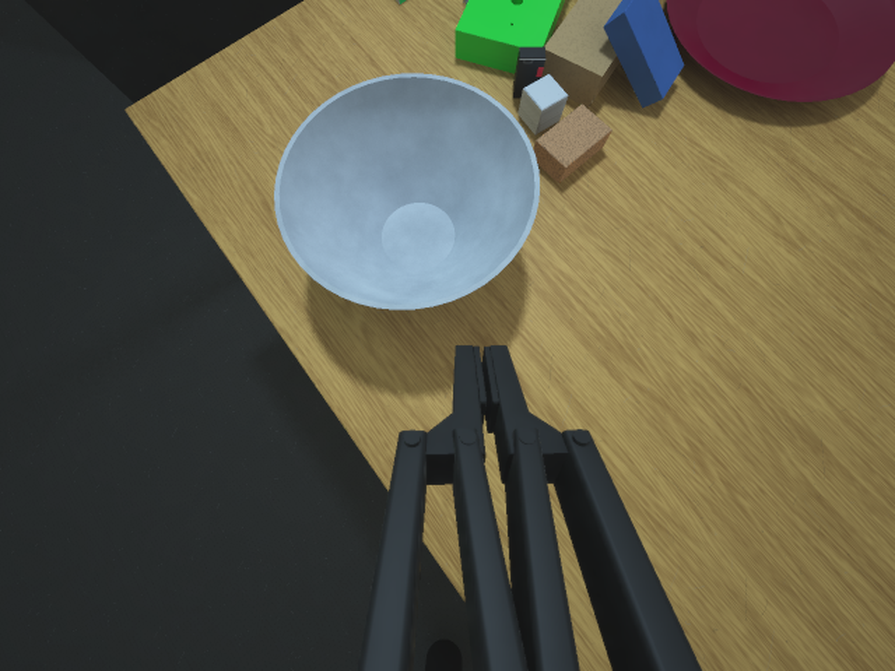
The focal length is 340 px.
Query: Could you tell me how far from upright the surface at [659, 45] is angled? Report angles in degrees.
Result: approx. 54 deg
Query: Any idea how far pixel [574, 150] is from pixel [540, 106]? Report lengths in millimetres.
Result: approx. 62 mm
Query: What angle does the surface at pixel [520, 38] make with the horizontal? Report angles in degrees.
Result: approx. 1 deg
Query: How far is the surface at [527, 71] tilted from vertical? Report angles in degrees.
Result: approx. 0 deg
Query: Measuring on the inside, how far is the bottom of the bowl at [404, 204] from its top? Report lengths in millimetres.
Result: approx. 94 mm
